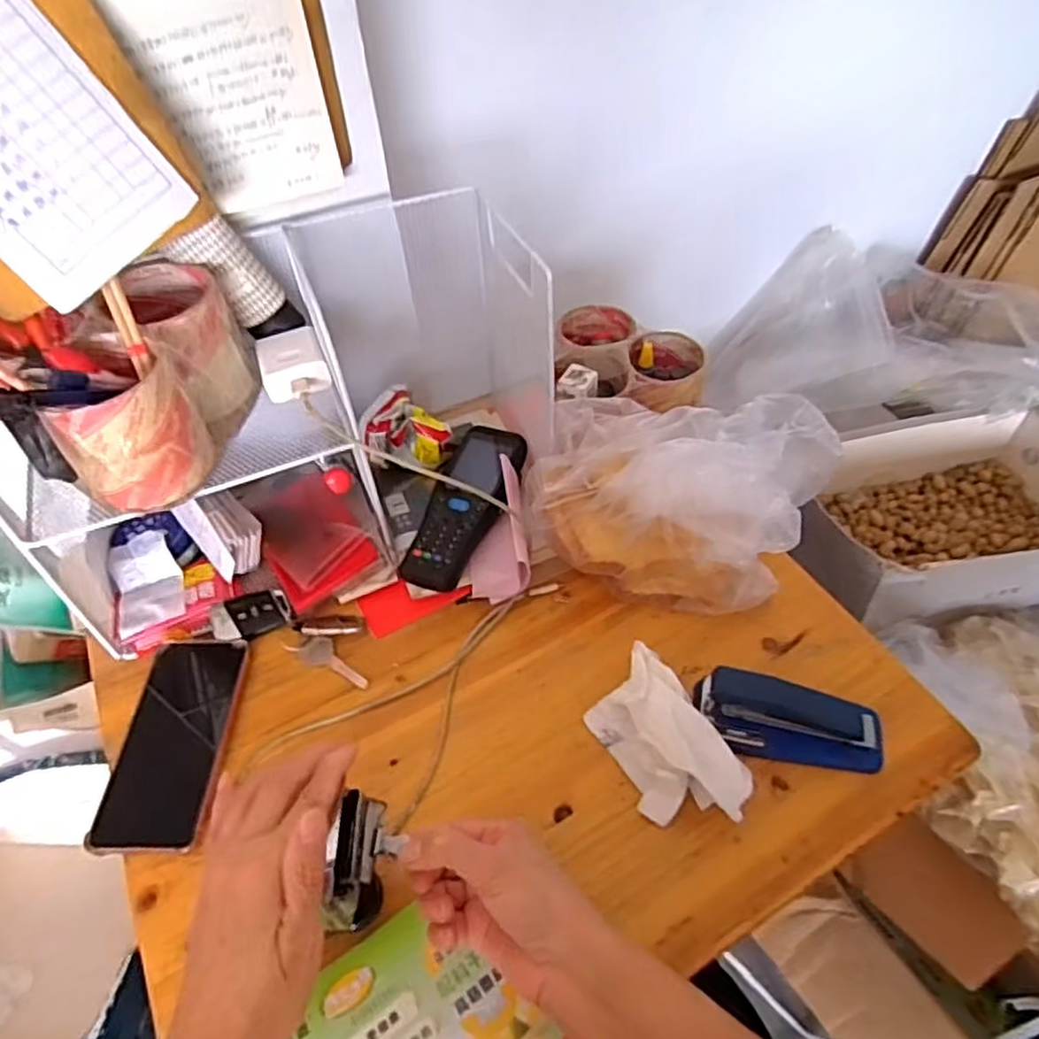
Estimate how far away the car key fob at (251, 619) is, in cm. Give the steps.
Endpoints: (212, 630), (290, 606)
Physical size ≈ 7.0 cm
Apparent size = √((290 − 212)² + (630 − 606)²) = 82 px
Focal length ≈ 690 px
Distance = focal length × physical size ÷ apparent size = 690 × 7.0 ÷ 82 = 58.9 cm
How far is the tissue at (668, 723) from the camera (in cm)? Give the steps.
Endpoints: (628, 674), (741, 820)
Physical size ≈ 13.2 cm
Apparent size = √((741 − 628)² + (820 − 674)²) = 185 px
Distance = focal length × physical size ÷ apparent size = 690 × 13.2 ÷ 185 = 49.2 cm
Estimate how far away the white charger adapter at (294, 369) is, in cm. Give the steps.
Endpoints: (277, 334), (298, 399)
Physical size ≈ 5.5 cm
Apparent size = √((298 − 277)² + (399 − 334)²) = 68 px
Distance = focal length × physical size ÷ apparent size = 690 × 5.5 ÷ 68 = 55.8 cm
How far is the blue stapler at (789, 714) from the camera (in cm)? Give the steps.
Endpoints: (694, 702), (882, 741)
Physical size ≈ 14.0 cm
Apparent size = √((882 − 694)² + (741 − 702)²) = 192 px
Distance = focal length × physical size ÷ apparent size = 690 × 14.0 ÷ 192 = 50.3 cm
